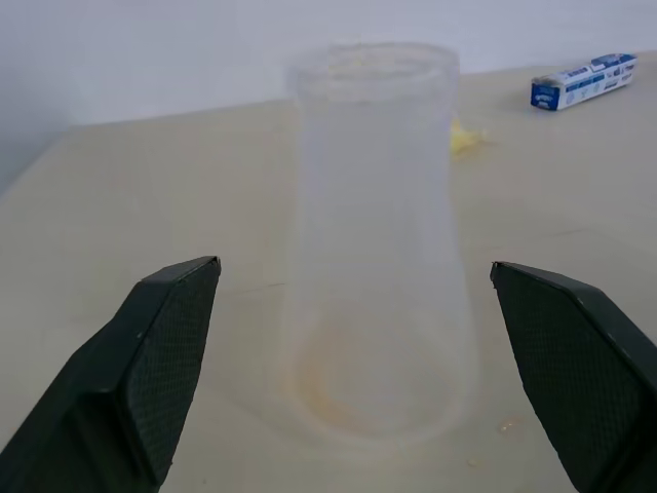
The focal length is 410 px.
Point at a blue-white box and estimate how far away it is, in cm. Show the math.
Position in the image: (562, 89)
Endpoints: (579, 67), (589, 98)
Size in pixels = √((589 − 579)² + (98 − 67)²) = 33 px
Real size ≈ 3.9 cm
Depth = focal length × real size ÷ size in pixels = 410 × 3.9 ÷ 33 = 48.5 cm
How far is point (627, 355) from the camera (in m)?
0.060
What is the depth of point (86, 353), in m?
0.061
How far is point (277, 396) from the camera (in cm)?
18.5
